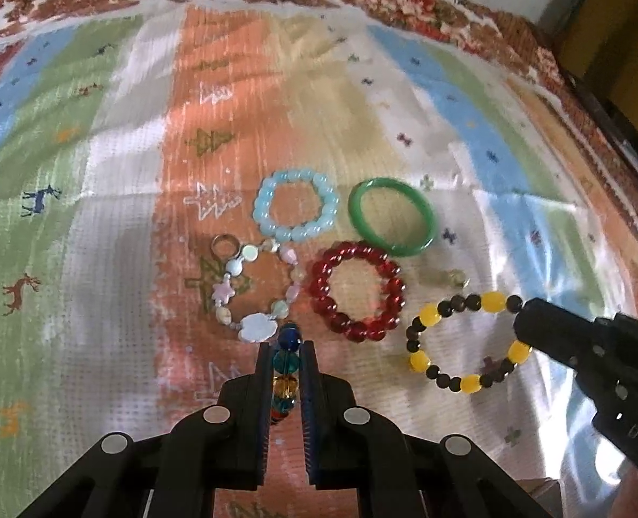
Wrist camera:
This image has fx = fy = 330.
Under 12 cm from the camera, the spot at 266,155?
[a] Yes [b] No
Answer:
b
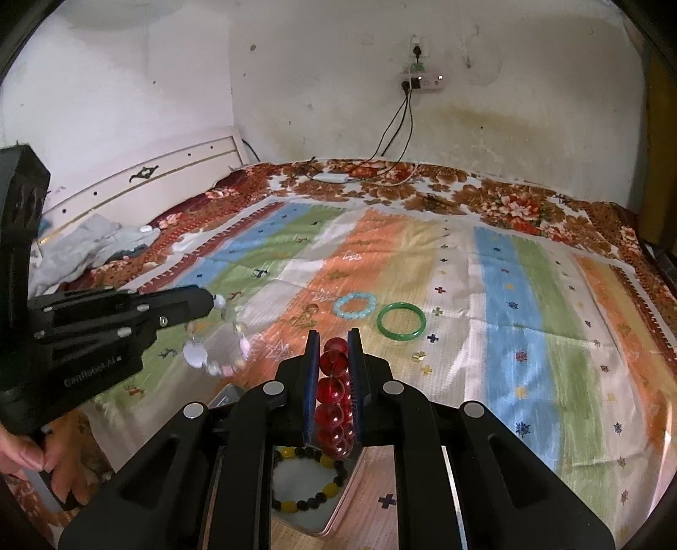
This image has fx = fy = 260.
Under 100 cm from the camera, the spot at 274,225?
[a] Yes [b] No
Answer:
a
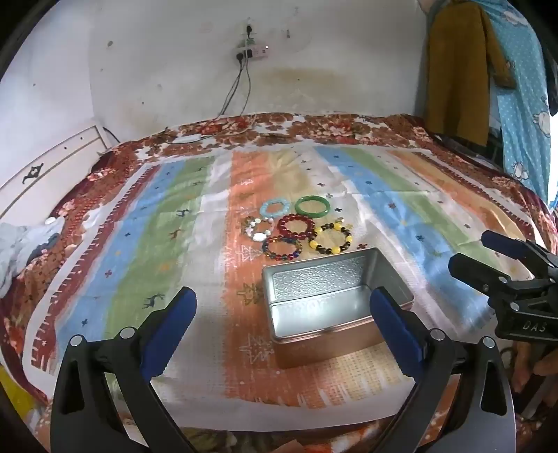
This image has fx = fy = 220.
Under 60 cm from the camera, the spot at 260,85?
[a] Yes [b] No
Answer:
b
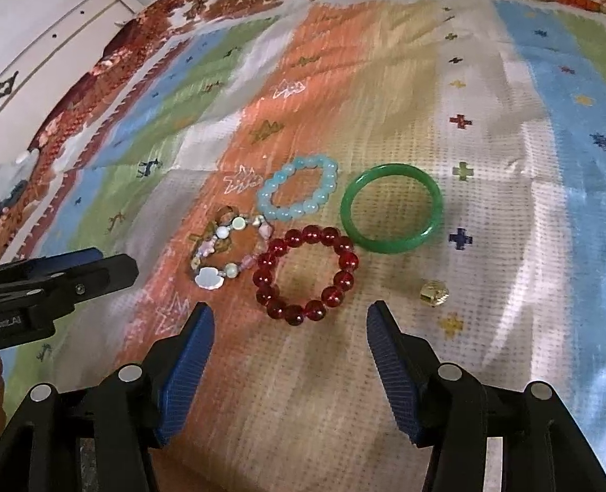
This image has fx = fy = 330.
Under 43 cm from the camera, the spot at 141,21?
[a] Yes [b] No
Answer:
b
